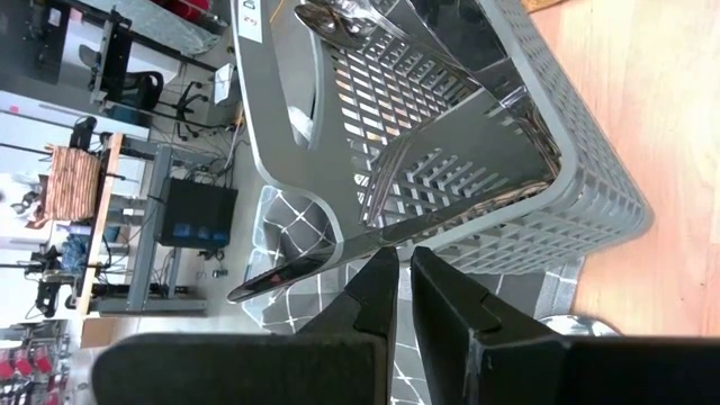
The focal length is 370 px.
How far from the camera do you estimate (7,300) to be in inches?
118.51

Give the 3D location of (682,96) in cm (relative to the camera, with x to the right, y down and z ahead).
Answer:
(18.6, -6.4, 21.0)

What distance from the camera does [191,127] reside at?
351.5 cm

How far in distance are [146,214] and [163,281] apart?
2.556 feet

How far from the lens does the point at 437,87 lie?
0.294m

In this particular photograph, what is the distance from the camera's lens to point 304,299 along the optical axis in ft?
1.114

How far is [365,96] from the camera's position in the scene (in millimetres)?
242

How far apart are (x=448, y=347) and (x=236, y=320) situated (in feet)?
8.945

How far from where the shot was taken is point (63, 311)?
108.26 inches

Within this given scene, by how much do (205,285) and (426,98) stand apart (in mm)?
3198

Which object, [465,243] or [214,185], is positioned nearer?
[465,243]

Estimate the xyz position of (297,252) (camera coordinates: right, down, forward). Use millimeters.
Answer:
(-72, 51, 398)

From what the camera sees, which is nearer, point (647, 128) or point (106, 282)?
point (647, 128)

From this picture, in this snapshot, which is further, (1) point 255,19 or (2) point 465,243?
(1) point 255,19

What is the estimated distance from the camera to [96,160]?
2.496m

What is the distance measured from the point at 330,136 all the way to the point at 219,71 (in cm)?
353.0

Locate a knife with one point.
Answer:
(316, 258)

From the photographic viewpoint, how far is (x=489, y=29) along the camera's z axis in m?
0.160
